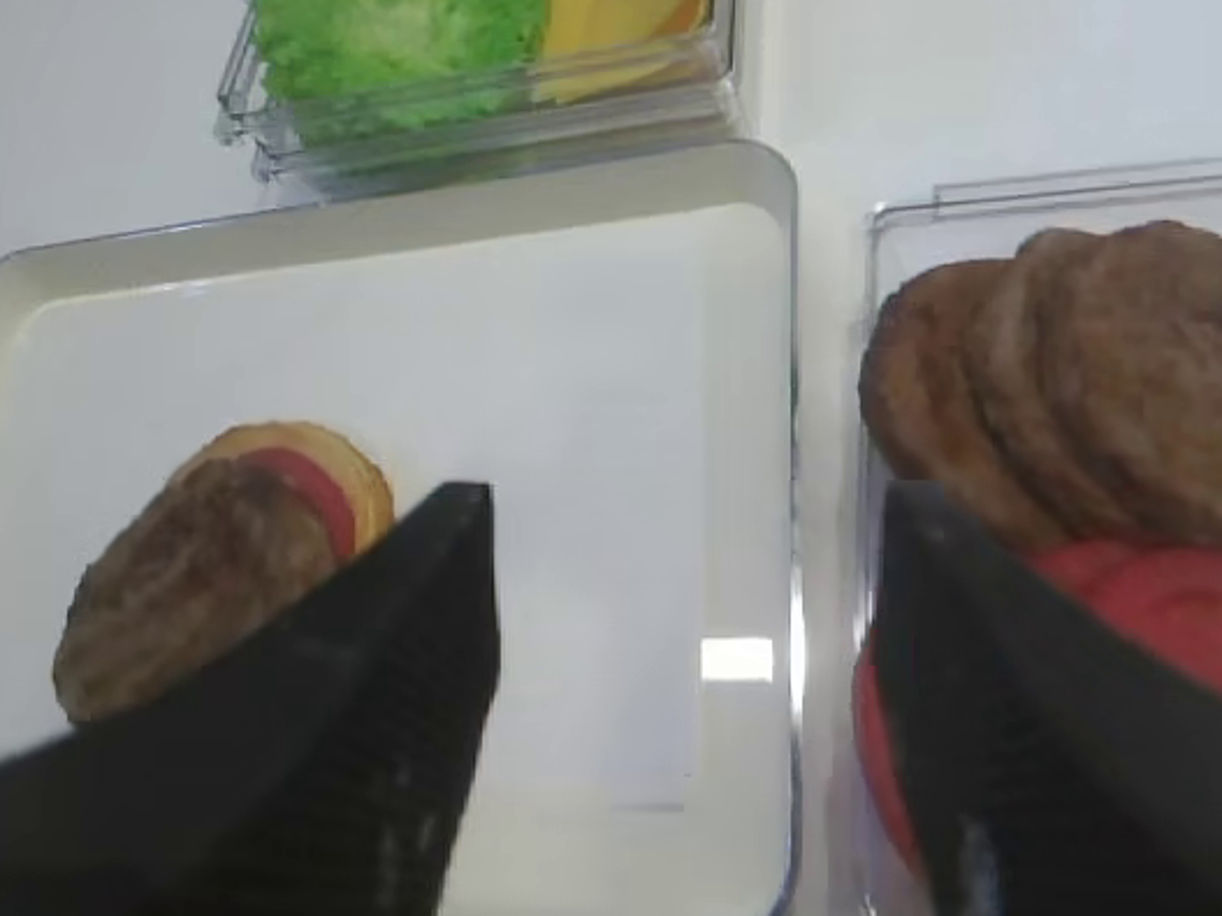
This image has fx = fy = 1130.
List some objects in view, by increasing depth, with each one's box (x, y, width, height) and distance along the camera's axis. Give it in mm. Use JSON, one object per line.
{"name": "red tomato slice", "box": [1032, 540, 109, 58], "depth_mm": 275}
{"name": "brown burger patty", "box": [965, 230, 176, 308], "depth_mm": 292}
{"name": "brown burger patty", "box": [858, 260, 211, 292], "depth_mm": 293}
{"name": "bun with tomato slice", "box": [53, 422, 341, 302], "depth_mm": 357}
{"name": "red tomato slice", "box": [243, 448, 114, 116], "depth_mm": 376}

